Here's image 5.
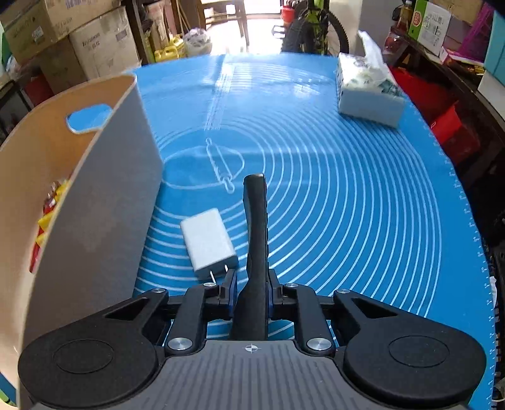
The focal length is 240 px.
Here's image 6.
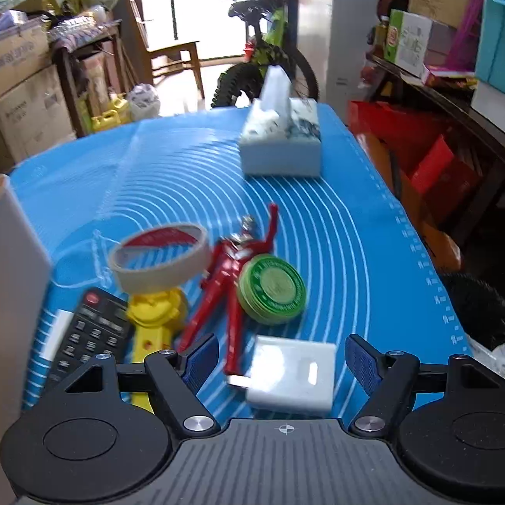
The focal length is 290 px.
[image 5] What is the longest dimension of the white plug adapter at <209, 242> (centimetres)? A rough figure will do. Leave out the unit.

5

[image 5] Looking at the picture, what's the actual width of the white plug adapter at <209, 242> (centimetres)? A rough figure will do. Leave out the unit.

3

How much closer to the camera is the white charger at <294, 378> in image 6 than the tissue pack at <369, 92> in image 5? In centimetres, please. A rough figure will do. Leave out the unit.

8

